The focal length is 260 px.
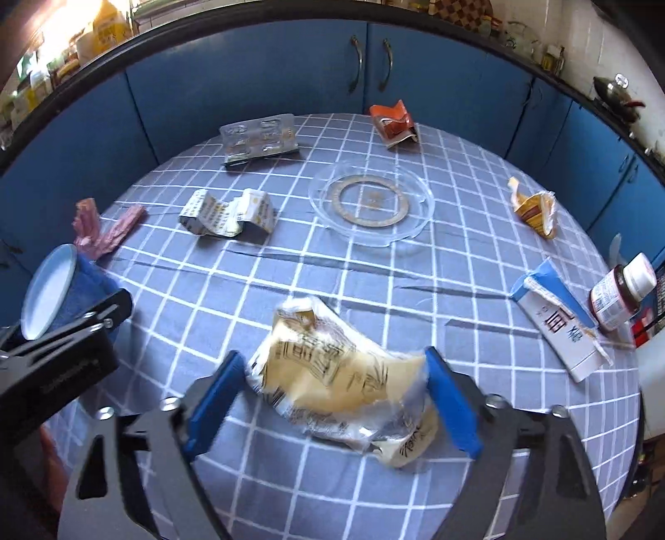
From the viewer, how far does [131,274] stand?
0.146 meters

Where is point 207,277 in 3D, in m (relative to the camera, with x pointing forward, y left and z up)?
(0.145, 0.077, 0.003)

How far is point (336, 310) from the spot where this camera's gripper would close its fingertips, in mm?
22

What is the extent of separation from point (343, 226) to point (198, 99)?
12.03 inches

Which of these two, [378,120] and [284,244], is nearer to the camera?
[284,244]

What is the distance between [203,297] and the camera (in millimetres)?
137

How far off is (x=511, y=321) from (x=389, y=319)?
0.268 ft

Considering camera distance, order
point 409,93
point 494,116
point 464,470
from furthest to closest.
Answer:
point 494,116, point 409,93, point 464,470

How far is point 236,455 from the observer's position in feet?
0.308

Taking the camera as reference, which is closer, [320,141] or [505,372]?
[505,372]

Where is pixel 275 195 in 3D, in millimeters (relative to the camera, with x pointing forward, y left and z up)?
(184, 43, 67)

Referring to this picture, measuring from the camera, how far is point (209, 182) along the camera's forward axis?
7.77 inches

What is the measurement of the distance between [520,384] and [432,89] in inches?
22.61

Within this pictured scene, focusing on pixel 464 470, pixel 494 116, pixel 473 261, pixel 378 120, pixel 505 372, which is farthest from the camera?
pixel 494 116

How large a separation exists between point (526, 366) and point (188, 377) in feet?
0.628

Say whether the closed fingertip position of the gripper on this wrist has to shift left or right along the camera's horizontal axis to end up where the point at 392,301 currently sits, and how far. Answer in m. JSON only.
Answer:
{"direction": "right", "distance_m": 0.032}

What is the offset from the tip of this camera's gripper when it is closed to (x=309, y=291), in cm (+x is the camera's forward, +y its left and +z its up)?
(1.1, 1.4, 3.1)

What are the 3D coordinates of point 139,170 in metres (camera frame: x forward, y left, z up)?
(0.279, 0.294, 0.170)

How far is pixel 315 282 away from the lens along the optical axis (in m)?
0.143

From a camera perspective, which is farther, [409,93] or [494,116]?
[494,116]

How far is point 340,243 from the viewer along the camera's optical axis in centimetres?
15.9

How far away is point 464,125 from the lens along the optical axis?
0.539 meters

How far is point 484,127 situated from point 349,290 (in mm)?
794

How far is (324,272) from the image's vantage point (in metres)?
0.147

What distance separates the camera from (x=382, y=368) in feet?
0.276

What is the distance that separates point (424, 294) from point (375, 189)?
0.095 meters

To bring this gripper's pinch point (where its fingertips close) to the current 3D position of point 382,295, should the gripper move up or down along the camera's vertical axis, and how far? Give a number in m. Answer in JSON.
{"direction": "up", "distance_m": 0.029}
